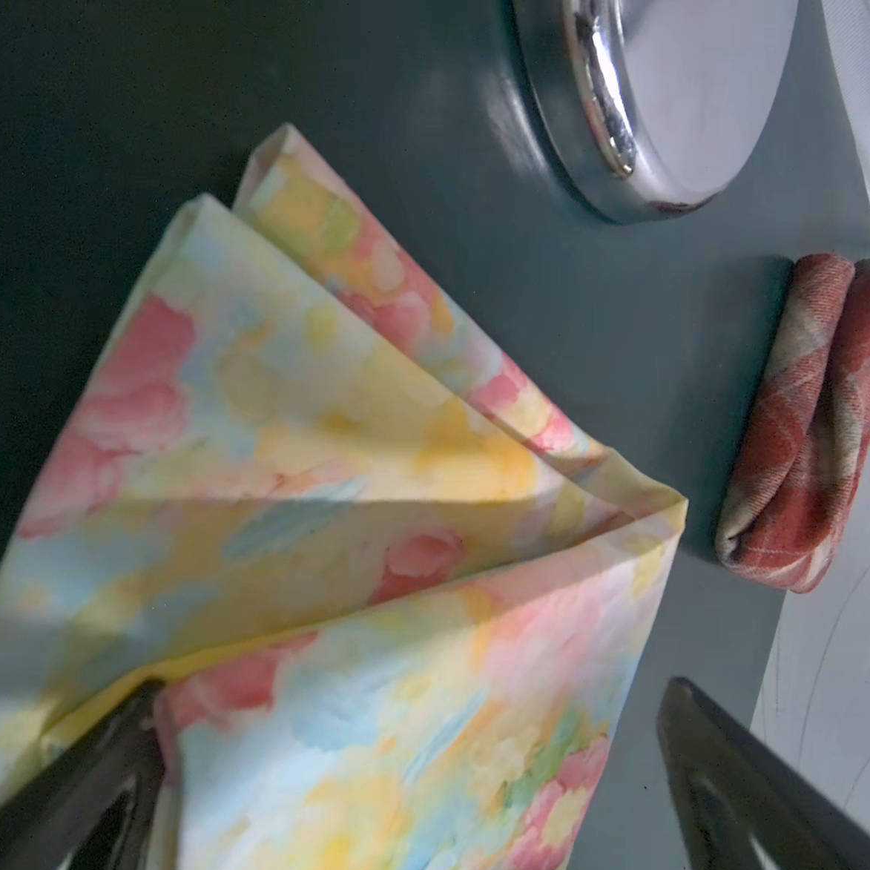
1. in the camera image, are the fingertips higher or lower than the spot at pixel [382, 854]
higher
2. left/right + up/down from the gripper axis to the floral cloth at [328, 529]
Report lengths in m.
left 0.018, up 0.024
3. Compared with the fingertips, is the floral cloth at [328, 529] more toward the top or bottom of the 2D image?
top
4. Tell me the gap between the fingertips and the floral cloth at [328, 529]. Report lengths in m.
0.037
